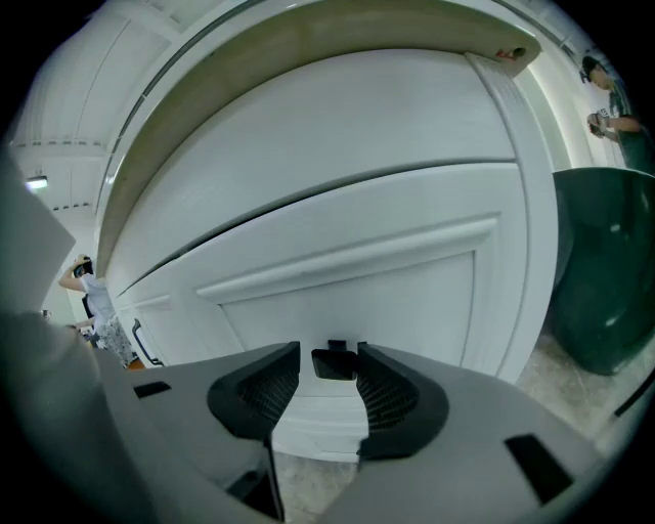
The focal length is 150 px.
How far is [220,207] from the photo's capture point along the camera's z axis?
0.089m

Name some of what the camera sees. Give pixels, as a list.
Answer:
- closed drawer [348,291]
- stiff dark handle [335,365]

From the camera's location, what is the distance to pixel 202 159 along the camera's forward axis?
7.7cm

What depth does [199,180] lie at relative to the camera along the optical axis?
0.082 metres

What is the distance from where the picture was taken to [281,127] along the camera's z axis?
0.222 feet
